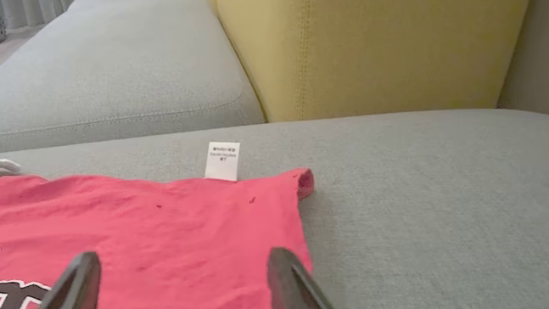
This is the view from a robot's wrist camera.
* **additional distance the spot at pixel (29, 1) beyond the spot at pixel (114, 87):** 266.3 cm
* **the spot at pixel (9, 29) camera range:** 332.4 cm
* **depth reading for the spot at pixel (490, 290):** 25.5 cm
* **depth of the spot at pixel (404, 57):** 60.8 cm
